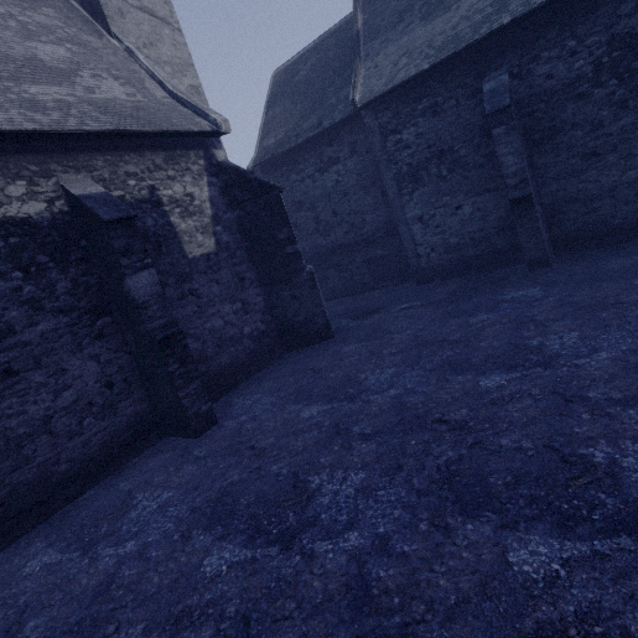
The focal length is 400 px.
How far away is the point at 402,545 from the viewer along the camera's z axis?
413 cm

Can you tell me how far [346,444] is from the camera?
6273 millimetres

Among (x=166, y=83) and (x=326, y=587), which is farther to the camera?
(x=166, y=83)

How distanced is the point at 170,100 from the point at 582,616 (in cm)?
1339

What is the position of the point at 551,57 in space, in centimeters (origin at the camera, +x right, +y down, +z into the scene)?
(647, -729, 1067)

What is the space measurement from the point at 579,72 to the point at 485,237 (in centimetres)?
511

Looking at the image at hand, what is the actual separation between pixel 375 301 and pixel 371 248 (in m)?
2.75

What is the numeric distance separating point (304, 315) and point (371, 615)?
9.05 metres

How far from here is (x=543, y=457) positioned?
15.1 ft

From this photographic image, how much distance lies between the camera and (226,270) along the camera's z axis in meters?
11.1

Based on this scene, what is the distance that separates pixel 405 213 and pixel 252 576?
12.8 meters

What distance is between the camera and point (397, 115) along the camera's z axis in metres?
13.4

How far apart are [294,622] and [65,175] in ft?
29.0

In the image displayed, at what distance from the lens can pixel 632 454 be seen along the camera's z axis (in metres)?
4.24

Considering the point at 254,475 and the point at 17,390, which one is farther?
the point at 17,390

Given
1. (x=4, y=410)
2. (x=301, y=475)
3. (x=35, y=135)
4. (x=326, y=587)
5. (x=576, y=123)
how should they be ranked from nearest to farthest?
(x=326, y=587) < (x=301, y=475) < (x=4, y=410) < (x=35, y=135) < (x=576, y=123)

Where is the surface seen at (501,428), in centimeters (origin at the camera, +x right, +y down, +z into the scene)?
(237, 140, 536)

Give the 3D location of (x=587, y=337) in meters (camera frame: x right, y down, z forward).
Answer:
(4.56, 0.29, 6.89)

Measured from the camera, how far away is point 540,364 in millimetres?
6557

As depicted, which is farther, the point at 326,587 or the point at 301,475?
the point at 301,475

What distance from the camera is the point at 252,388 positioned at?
34.1ft

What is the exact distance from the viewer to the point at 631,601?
302cm

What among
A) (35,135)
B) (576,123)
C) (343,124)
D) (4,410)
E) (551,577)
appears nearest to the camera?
(551,577)
